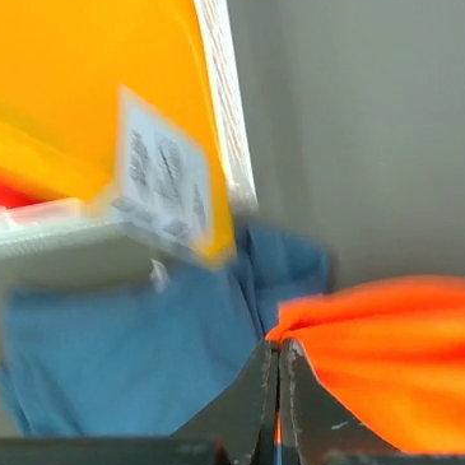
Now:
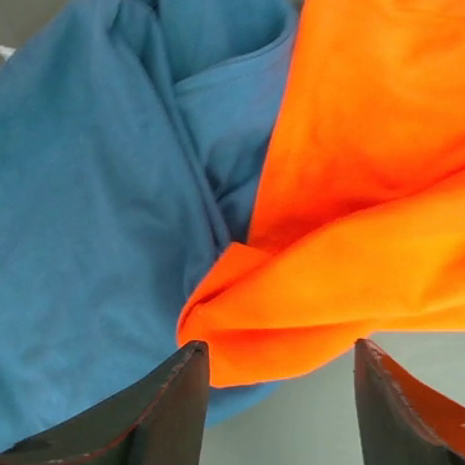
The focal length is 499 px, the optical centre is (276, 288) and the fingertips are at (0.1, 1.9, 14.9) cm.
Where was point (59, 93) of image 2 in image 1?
[188, 297]
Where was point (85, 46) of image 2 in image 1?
[213, 281]
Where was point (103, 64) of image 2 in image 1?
[221, 288]
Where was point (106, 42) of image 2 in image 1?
[226, 279]
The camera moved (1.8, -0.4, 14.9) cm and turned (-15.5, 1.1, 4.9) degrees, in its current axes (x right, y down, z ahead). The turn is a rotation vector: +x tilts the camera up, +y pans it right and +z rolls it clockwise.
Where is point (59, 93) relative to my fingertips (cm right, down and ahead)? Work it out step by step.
Match in image 1: (188, 297)
Lens distortion: small
Corrected for the turn = (188, 297) rotated by (15.5, -1.1, -4.9) degrees = (170, 168)
Parallax in x = 170 − 59 = 111 px
Pixels from centre = 170 − 276 = -106 px
Depth = (focal length × move right − pixels from centre × move ahead) ÷ parallax = (499 × 1.8 − (-106) × 14.9) ÷ 111 = (898.2 − (-1579.4)) ÷ 111 = 2477.6 ÷ 111 = 22.3 cm
Right of the camera = (x − centre x) × depth ÷ focal length = (59 − 276) × 22.3 ÷ 499 = -9.7 cm
Down from the camera = (y − centre y) × depth ÷ focal length = (93 − 288) × 22.3 ÷ 499 = -8.7 cm
Offset = (right, down, depth) − fingertips = (-9.7, -8.7, 22.3) − (0.1, 1.9, 14.9) = (-9.8, -10.6, 7.4) cm
Would the fingertips close on that exact spot? no
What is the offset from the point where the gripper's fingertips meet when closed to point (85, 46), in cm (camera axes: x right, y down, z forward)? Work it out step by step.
Match in image 1: (213, 281)
Lens distortion: small
Corrected for the turn = (213, 281) rotated by (15.5, -1.1, -4.9) degrees = (194, 148)
Parallax in x = 194 − 85 = 109 px
Pixels from centre = 194 − 276 = -82 px
Depth = (focal length × move right − pixels from centre × move ahead) ÷ parallax = (499 × 1.8 − (-82) × 14.9) ÷ 109 = (898.2 − (-1221.8)) ÷ 109 = 2120 ÷ 109 = 19.4 cm
Right of the camera = (x − centre x) × depth ÷ focal length = (85 − 276) × 19.4 ÷ 499 = -7.4 cm
Down from the camera = (y − centre y) × depth ÷ focal length = (46 − 288) × 19.4 ÷ 499 = -9.4 cm
Offset = (right, down, depth) − fingertips = (-7.4, -9.4, 19.4) − (0.1, 1.9, 14.9) = (-7.5, -11.3, 4.5) cm
Would the fingertips close on that exact spot? no
